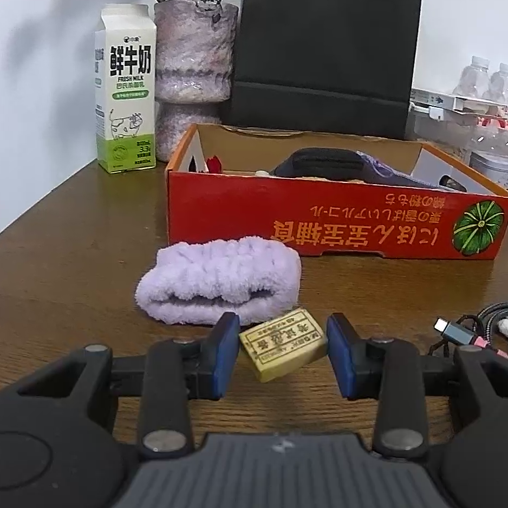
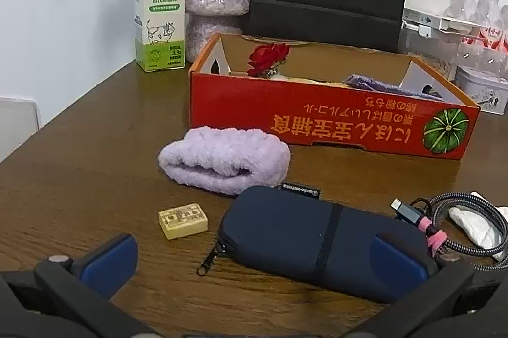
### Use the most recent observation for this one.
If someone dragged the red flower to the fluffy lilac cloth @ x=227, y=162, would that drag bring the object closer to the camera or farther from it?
Closer

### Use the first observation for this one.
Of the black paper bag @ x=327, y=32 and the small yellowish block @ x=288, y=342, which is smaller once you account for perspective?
The small yellowish block

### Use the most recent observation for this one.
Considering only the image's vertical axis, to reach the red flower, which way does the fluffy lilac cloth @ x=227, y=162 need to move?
Up

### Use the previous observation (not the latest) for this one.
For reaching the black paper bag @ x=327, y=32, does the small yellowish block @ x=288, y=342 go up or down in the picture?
Up

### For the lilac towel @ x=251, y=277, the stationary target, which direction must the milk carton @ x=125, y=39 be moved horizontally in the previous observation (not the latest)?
Right

